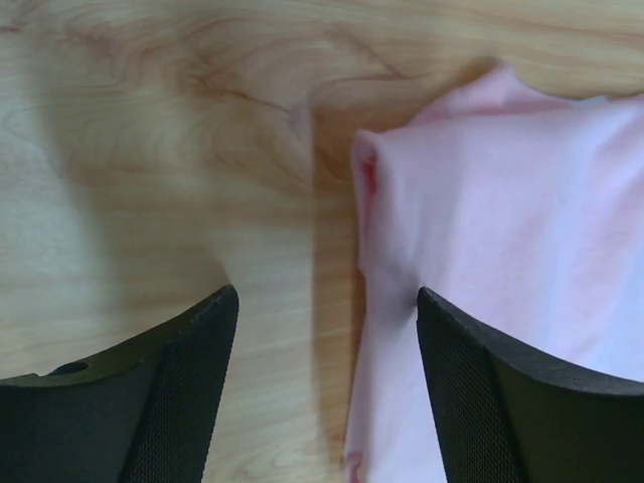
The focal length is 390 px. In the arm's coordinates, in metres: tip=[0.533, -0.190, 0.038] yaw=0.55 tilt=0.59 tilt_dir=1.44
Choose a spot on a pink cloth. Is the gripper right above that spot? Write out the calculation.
Pink cloth: pixel (501, 201)
Spot straight below the gripper: (308, 276)
Offset right in the image ≈ 0.074 m
Offset up in the image ≈ 0.031 m
Image right, in the arm's axes = (cos(yaw), sin(yaw)) = (cos(0.55), sin(0.55)) = (0.853, 0.523)
Image up, in the arm's axes = (-sin(yaw), cos(yaw)) = (-0.523, 0.853)
Move = offset right × image right + offset up × image up = 0.074 × (0.853, 0.523) + 0.031 × (-0.523, 0.853) = (0.047, 0.065) m
New position = tip + move = (0.533, -0.190) + (0.047, 0.065) = (0.580, -0.125) m
Length of the move = √(0.047² + 0.065²) = 0.080 m
Lined up (within 0.02 m)? 0.080 ≥ 0.02, so no
